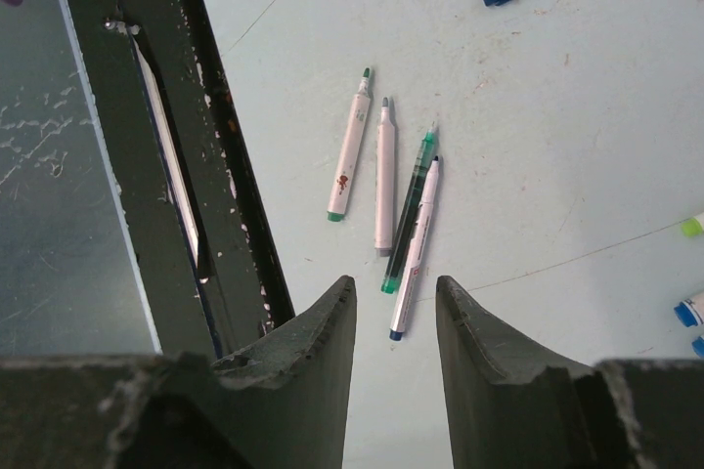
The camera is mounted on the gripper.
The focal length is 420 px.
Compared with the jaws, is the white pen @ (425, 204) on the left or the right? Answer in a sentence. To center on the white pen @ (425, 204), the arm must translate right.
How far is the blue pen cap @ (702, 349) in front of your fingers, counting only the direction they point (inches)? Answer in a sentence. The forward offset of the blue pen cap @ (702, 349) from the gripper's fingertips along the gripper's axis is 0.8 inches.
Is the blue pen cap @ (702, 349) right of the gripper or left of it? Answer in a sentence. To line up with the blue pen cap @ (702, 349), the gripper must shift right.
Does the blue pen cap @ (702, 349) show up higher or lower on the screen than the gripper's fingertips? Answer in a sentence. In the photo, the blue pen cap @ (702, 349) appears lower than the gripper's fingertips.
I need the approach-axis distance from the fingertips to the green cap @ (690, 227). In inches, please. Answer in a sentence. The along-axis distance from the fingertips to the green cap @ (690, 227) works out to 3.0 inches.
